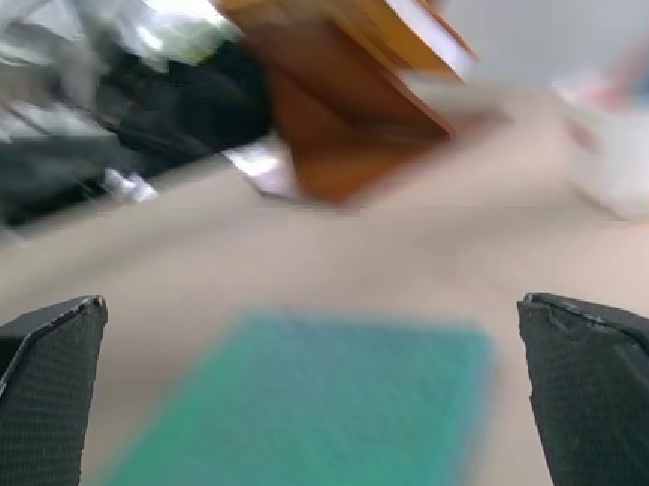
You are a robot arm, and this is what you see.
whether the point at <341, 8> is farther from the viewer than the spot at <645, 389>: yep
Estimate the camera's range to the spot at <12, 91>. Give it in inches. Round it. I'd estimate 16 in.
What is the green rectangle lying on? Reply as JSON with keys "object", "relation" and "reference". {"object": "green rectangle", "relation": "on", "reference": "beige surface"}
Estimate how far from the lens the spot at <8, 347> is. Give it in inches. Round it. 3 in from the camera.
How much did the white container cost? Can't tell from the photo.
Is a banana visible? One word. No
